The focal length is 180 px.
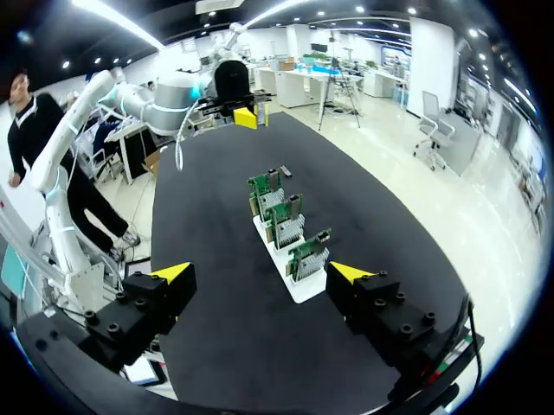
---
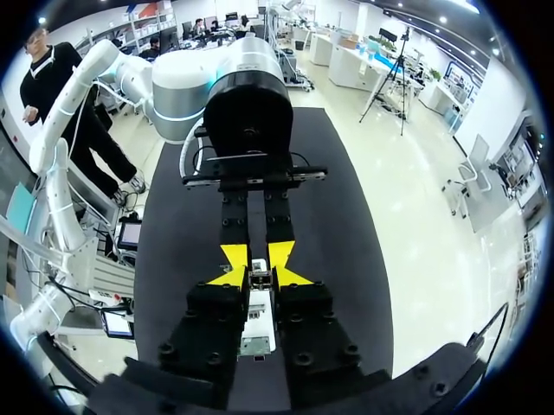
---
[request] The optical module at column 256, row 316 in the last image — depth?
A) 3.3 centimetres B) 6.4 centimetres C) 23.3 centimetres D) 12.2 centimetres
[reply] C)
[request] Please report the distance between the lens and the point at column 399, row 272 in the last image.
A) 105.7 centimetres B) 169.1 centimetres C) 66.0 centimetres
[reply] A)
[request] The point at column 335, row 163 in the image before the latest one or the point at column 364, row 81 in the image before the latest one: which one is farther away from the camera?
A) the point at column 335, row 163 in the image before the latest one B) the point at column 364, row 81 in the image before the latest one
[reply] B)
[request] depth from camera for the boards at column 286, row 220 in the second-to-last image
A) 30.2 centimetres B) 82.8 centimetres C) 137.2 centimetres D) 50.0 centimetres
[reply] A)
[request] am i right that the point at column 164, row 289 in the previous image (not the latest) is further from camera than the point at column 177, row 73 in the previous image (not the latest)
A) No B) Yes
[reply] A)
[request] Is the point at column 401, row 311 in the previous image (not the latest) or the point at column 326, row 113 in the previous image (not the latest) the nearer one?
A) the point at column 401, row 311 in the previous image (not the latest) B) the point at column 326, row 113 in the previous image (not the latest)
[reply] A)
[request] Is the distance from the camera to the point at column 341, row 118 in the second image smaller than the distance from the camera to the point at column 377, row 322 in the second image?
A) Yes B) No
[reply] B)
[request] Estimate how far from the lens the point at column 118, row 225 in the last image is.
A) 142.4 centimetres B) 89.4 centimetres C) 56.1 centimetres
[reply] B)
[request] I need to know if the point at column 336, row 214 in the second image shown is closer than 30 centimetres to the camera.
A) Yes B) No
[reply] B)
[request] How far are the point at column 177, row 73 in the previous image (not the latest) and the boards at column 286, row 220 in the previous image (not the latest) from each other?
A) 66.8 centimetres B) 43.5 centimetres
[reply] B)
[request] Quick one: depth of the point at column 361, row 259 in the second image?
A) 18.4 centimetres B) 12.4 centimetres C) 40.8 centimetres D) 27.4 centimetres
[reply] C)
